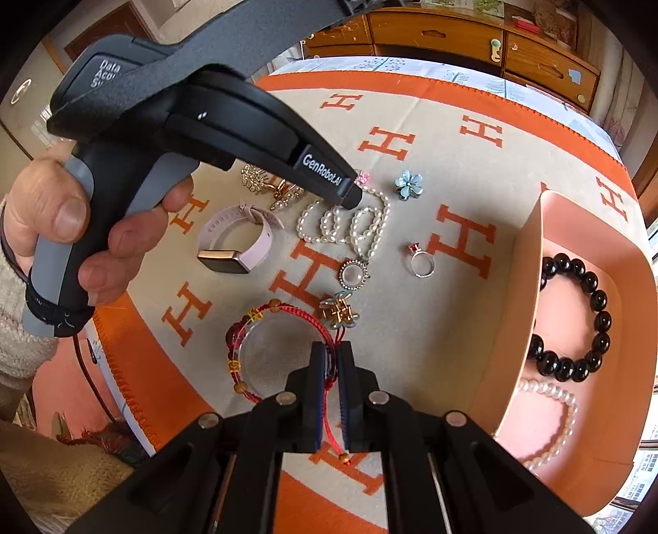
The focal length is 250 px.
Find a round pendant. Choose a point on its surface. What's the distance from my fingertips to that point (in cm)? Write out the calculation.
Where the fingertips would meet: pixel (331, 352), depth ~ 12.9 cm
Round pendant: pixel (353, 275), depth ~ 16.1 cm
Ahead = object depth - fingertip depth = 16.1 - 12.9 = 3.2 cm
Right of the fingertips ~ 1.4 cm
Down from the fingertips ~ -4.1 cm
Straight-line distance = sqrt(ahead**2 + right**2 + down**2) = sqrt(3.2**2 + 1.4**2 + (-4.1)**2) = 5.4 cm
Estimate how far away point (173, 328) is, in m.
0.183
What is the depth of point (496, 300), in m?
0.131
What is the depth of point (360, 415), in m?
0.073
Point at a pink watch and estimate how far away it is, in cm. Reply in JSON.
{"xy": [234, 262], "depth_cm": 16.8}
